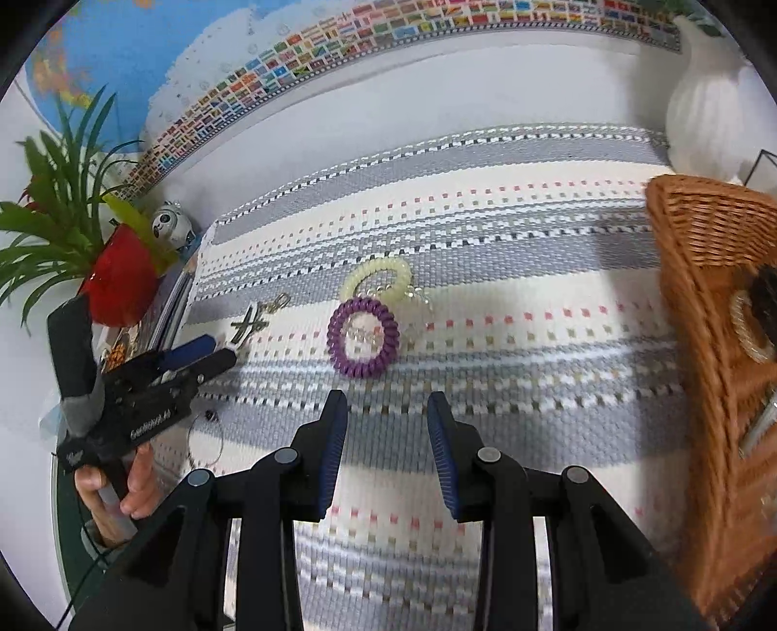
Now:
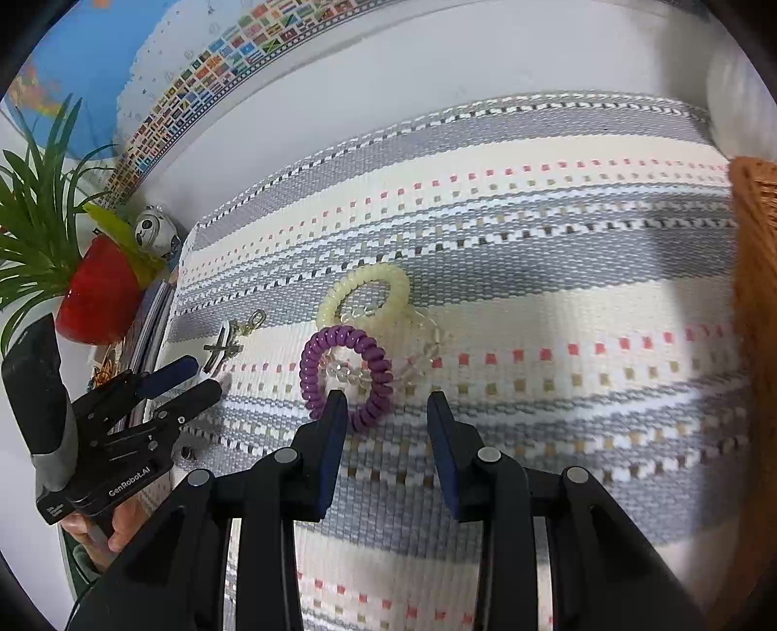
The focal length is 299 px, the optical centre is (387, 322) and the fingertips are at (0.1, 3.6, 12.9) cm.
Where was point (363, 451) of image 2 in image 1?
[375, 391]
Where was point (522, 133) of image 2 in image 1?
[501, 160]
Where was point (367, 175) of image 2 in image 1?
[376, 189]
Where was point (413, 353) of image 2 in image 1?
[413, 319]
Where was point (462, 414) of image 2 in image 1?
[448, 360]
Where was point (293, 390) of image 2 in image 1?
[317, 351]
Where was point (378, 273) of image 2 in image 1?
[387, 264]
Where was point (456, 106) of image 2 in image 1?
[450, 135]
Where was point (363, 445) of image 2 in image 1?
[375, 387]
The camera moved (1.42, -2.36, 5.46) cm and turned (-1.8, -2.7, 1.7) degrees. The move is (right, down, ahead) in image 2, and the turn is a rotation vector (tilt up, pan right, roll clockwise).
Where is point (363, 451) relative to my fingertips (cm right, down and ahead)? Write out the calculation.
Match in image 1: (375, 391)
Lens distortion: too large to triangulate
Depth by eye: about 13.5 cm
Right of the camera: about -1.2 cm
Down from the camera: about 6.2 cm
Offset = (right, down, depth) - fingertips = (-1.2, 6.2, 13.5) - (0.1, 3.6, 12.9) = (-1.3, 2.6, 0.6) cm
Between the fingers? no
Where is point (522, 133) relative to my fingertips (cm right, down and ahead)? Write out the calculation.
Match in image 1: (501, 160)
Lens distortion: too large to triangulate
Depth by eye: about 16.9 cm
Right of the camera: about 9.8 cm
Down from the camera: about -13.8 cm
Offset = (right, down, depth) - fingertips = (9.8, -13.8, 16.9) - (0.1, 3.6, 12.9) = (9.7, -17.4, 4.0) cm
Between the fingers? no
